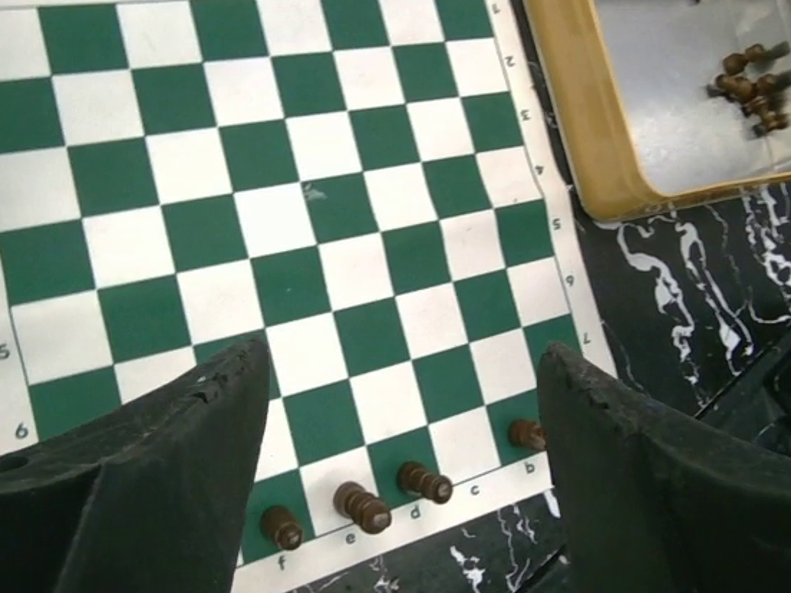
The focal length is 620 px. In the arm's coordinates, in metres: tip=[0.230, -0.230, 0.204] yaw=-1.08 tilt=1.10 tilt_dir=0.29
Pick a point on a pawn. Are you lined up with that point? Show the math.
Pawn: at (356, 503)
Spot straight below the gripper: (276, 376)
Error right in the picture ≈ 0.036 m
Error up in the picture ≈ -0.060 m
Picture right, in the arm's axes = (cos(yaw), sin(yaw)) = (cos(-1.08), sin(-1.08)) = (0.471, -0.882)
Picture up, in the arm's axes = (-sin(yaw), cos(yaw)) = (0.882, 0.471)
Move = error right × picture right + error up × picture up = 0.036 × (0.471, -0.882) + (-0.060) × (0.882, 0.471) = (-0.036, -0.060) m
Target = tip + move = (0.230, -0.230) + (-0.036, -0.060) = (0.194, -0.290) m
Length of the move = √((-0.036)² + (-0.060)²) = 0.070 m
Lined up (within 0.02 m)? 0.070 ≥ 0.02, so no
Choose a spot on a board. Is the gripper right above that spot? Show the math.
Board: at (237, 142)
Spot straight below the gripper: (276, 376)
Error right in the picture ≈ -0.026 m
Error up in the picture ≈ 0.124 m
Picture right, in the arm's axes = (cos(yaw), sin(yaw)) = (cos(-1.08), sin(-1.08)) = (0.471, -0.882)
Picture up, in the arm's axes = (-sin(yaw), cos(yaw)) = (0.882, 0.471)
Move = error right × picture right + error up × picture up = -0.026 × (0.471, -0.882) + 0.124 × (0.882, 0.471) = (0.097, 0.081) m
Target = tip + move = (0.230, -0.230) + (0.097, 0.081) = (0.327, -0.149) m
Length of the move = √(0.097² + 0.081²) = 0.126 m
Lined up (within 0.02 m)? 0.126 ≥ 0.02, so no
